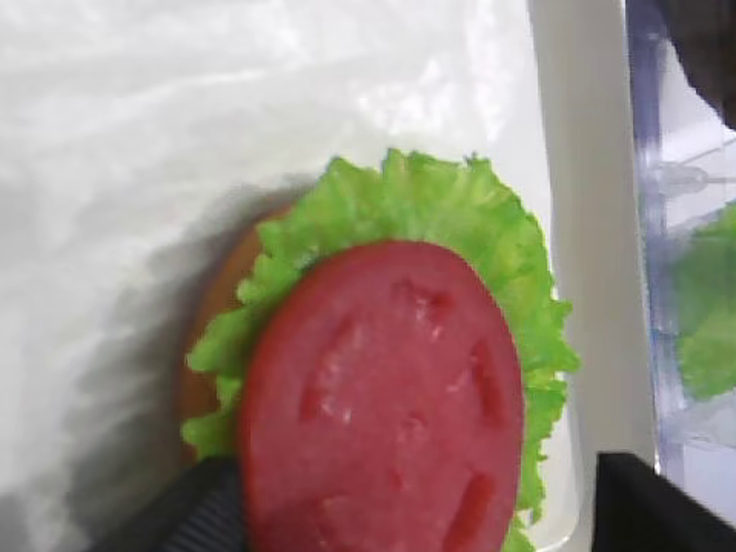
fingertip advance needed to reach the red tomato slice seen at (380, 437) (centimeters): 3
